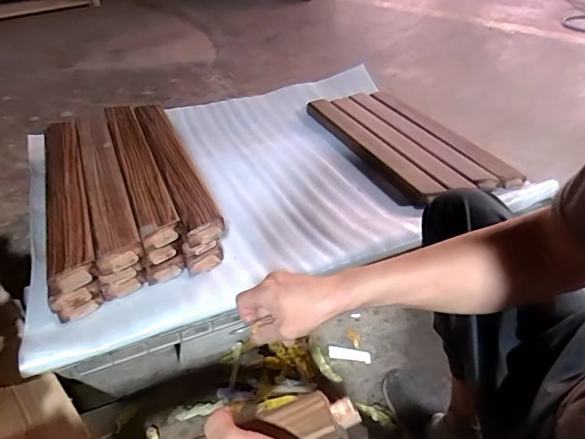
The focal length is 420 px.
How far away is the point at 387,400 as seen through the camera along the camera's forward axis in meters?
0.836

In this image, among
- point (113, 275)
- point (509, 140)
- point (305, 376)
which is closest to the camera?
point (113, 275)

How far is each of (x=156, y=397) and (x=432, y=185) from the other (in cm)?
81.8

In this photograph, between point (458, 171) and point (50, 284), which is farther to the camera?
point (458, 171)

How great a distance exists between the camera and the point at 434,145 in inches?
52.93

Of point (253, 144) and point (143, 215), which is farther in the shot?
point (253, 144)

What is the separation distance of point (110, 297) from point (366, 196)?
67.3 cm

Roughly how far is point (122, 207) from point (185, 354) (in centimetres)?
33.1

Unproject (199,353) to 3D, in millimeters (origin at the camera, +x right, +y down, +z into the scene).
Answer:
(-193, 277, 879)

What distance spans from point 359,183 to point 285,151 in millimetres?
289

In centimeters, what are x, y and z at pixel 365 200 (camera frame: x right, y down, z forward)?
(19.5, -5.1, 113.0)

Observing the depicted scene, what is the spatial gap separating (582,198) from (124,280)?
2.432ft

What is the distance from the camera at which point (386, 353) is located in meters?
0.943

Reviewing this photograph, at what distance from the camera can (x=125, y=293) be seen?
83.8cm

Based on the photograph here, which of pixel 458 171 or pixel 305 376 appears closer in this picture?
pixel 305 376

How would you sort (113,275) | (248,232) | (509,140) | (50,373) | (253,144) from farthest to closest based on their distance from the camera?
(509,140), (253,144), (248,232), (113,275), (50,373)

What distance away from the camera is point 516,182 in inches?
46.19

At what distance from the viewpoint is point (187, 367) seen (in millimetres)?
880

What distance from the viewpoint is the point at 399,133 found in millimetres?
1418

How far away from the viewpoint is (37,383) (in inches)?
27.58

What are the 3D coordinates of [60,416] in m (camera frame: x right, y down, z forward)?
(-0.356, 0.302, 0.652)

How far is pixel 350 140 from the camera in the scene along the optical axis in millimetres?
1417

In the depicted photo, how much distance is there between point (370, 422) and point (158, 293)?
0.482 meters
